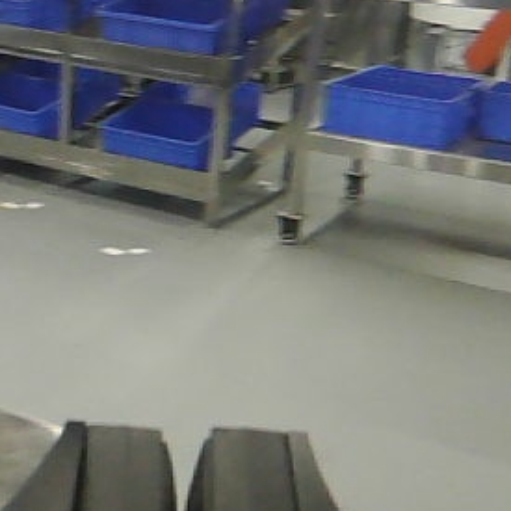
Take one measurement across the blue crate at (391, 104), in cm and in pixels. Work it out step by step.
Physical size ≈ 44.3 cm
Edge pixels: (328, 95), (473, 116)
Apparent size = √((473 − 328)² + (116 − 95)²) = 147 px
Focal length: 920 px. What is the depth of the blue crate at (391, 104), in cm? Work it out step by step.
Distance from the camera = focal length × physical size / apparent size = 920 × 44.3 / 147 = 277.3 cm
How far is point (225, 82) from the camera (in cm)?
274.9
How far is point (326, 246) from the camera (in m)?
2.836
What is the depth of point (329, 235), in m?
2.930
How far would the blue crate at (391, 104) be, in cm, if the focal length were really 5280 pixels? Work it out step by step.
Distance from the camera = focal length × physical size / apparent size = 5280 × 44.3 / 147 = 1591.2 cm
